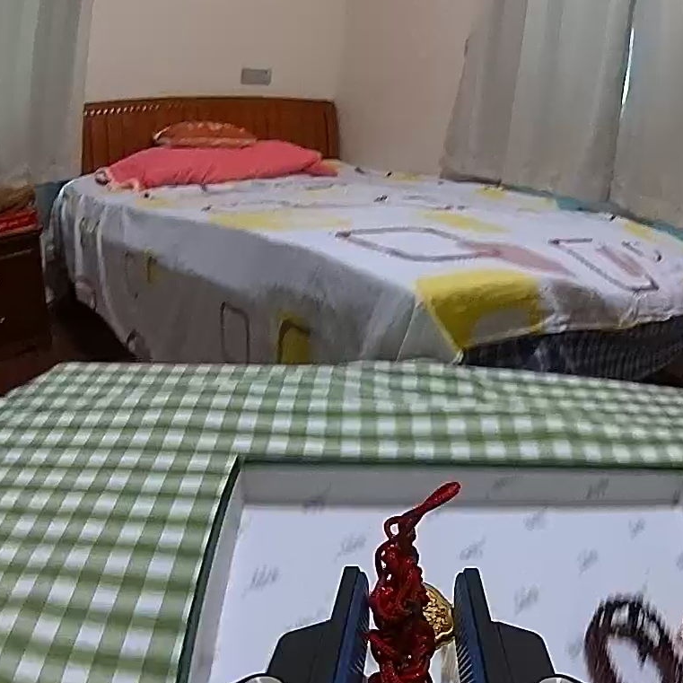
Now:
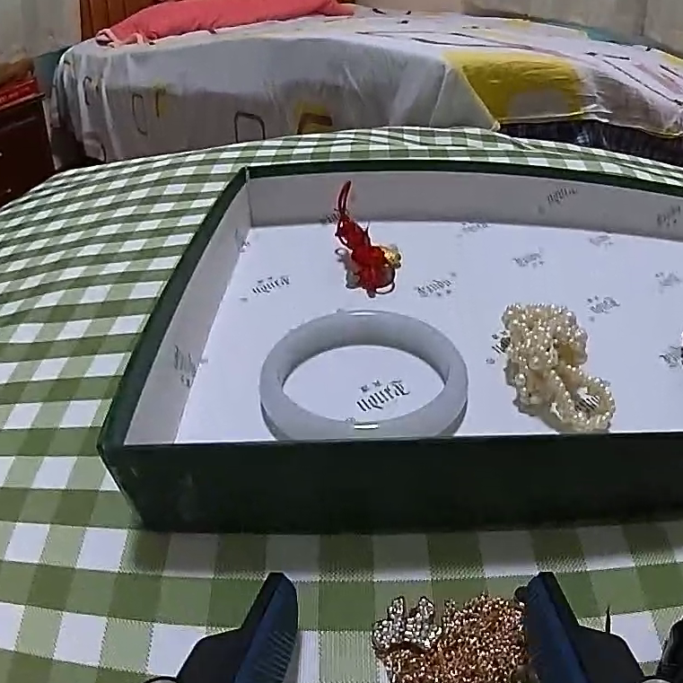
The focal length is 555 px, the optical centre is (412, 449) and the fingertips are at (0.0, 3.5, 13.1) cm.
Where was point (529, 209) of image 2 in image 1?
[477, 495]
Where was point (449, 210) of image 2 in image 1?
[409, 497]
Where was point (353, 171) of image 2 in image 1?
[330, 468]
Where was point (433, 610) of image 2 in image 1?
out of view
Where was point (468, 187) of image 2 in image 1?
[427, 481]
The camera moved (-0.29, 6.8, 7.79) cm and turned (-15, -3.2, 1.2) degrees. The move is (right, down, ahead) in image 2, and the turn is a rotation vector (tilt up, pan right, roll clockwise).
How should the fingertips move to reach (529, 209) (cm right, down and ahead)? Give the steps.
In image 1: (477, 495)
Lens distortion: too large to triangulate
Estimated depth: about 28.7 cm
Right of the camera: about 6.6 cm
Down from the camera: about -13.5 cm
Offset = (right, down, depth) - fingertips = (6.6, -13.5, 28.7) - (0.0, 3.5, 13.1) = (6.6, -17.0, 15.6) cm
Between the fingers? no
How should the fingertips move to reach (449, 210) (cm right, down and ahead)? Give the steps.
In image 1: (409, 497)
Lens distortion: too large to triangulate
Estimated depth: about 28.4 cm
Right of the camera: about 2.0 cm
Down from the camera: about -13.1 cm
Offset = (right, down, depth) - fingertips = (2.0, -13.1, 28.4) - (0.0, 3.5, 13.1) = (2.0, -16.6, 15.3) cm
Between the fingers? no
